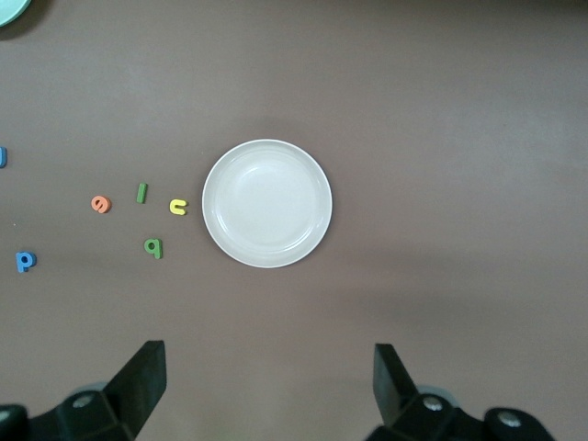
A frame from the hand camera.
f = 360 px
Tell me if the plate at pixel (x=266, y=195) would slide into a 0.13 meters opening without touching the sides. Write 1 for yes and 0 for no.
0

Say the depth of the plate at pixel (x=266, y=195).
0.560 meters.

